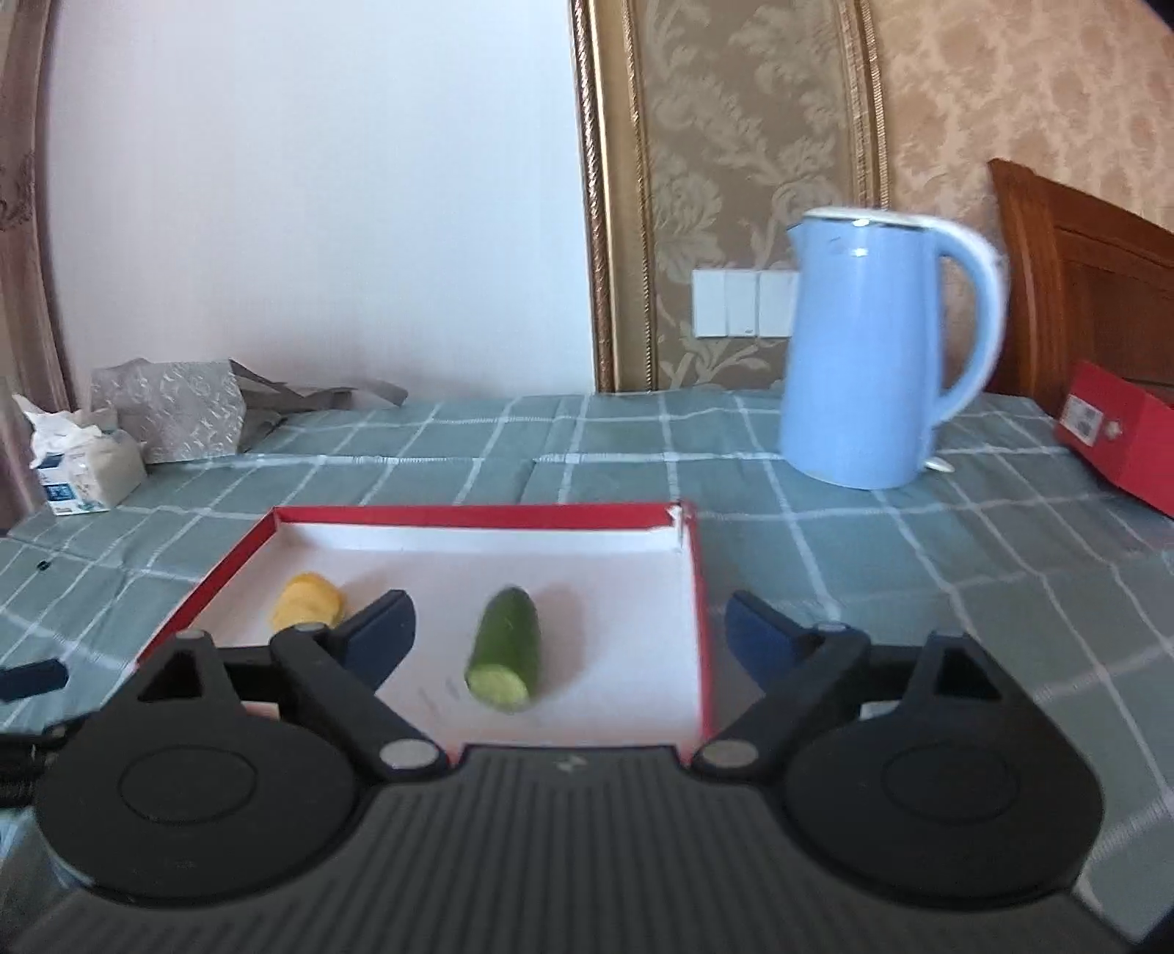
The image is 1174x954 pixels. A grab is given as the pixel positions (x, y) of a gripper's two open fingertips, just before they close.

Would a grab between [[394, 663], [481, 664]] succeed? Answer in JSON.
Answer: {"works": false, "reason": "finger_hits_object"}

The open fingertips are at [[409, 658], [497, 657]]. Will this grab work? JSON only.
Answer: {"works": false, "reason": "finger_hits_object"}

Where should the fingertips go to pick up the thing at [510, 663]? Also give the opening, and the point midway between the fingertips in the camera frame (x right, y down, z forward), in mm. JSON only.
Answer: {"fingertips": [[463, 655], [554, 653]], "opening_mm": 49, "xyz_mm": [-33, 101, 280]}

